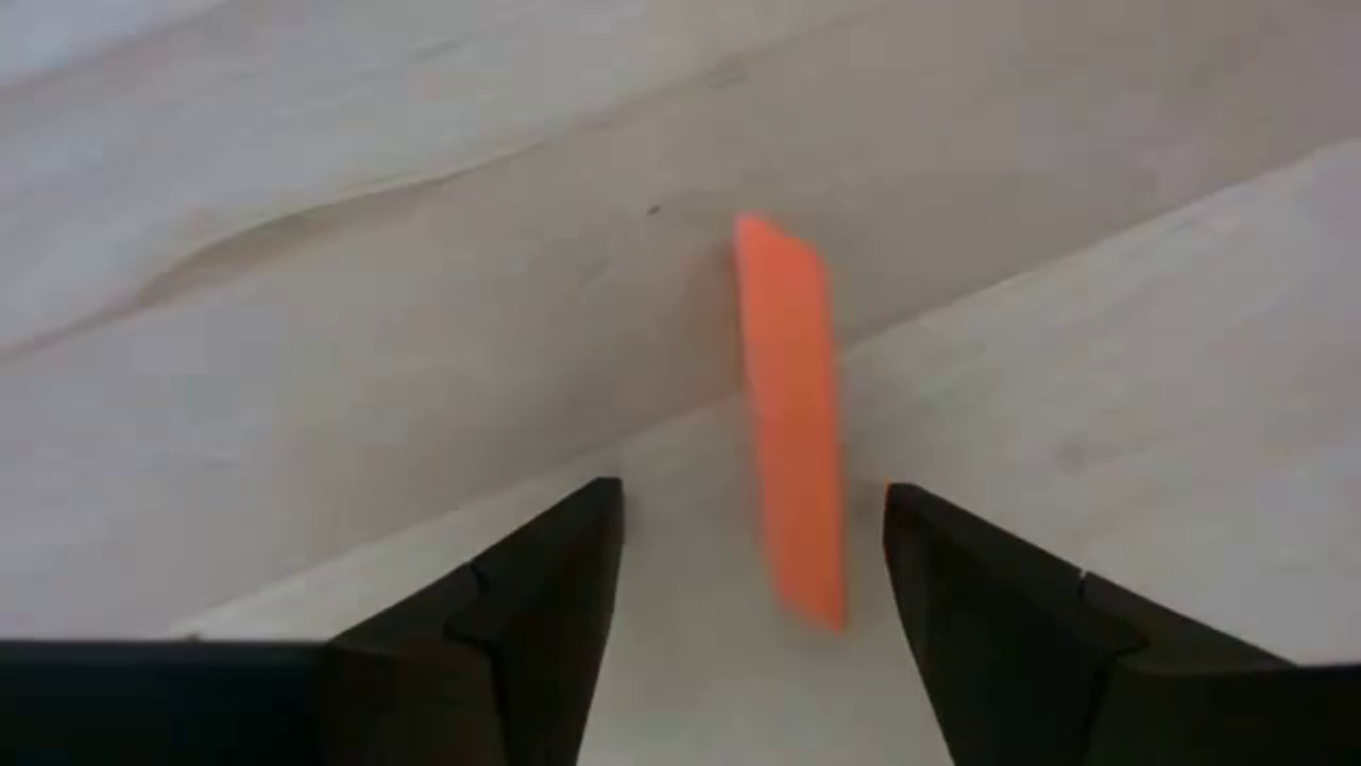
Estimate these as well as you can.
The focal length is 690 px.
Question: the depth at the orange rectangular eraser printed TICONDEROGA?
A: 30 centimetres
B: 18 centimetres
C: 7 centimetres
D: 11 centimetres
Answer: D

Question: Roughly how long would you say the orange rectangular eraser printed TICONDEROGA is?
A: 9 centimetres
B: 6 centimetres
Answer: B

Question: Does the orange rectangular eraser printed TICONDEROGA stretch wider than 2.9 centimetres?
A: No
B: Yes
Answer: A

